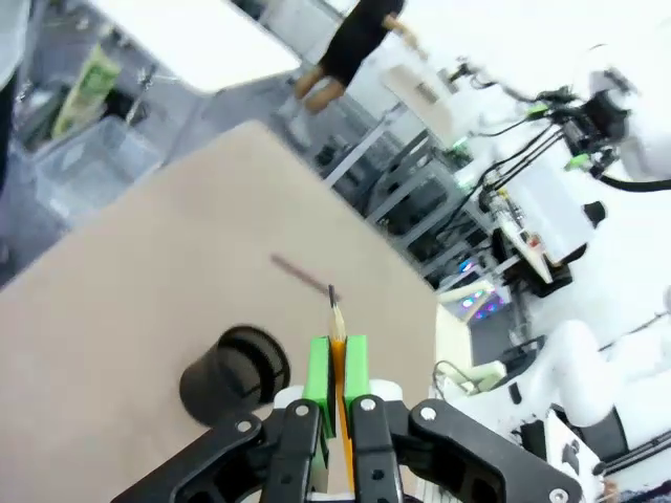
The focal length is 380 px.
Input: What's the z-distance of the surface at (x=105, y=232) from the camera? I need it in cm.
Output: Roughly 41.2 cm from the viewpoint.
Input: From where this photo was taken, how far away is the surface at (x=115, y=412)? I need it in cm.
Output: The depth is 31.5 cm.
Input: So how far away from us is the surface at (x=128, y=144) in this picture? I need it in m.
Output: Estimated at 1.533 m.
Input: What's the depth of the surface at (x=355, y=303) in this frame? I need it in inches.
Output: 26.4 in from the camera.
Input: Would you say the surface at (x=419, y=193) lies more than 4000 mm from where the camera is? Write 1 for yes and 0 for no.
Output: 0
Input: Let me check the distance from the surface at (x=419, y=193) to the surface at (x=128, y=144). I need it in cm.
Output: 206.4 cm
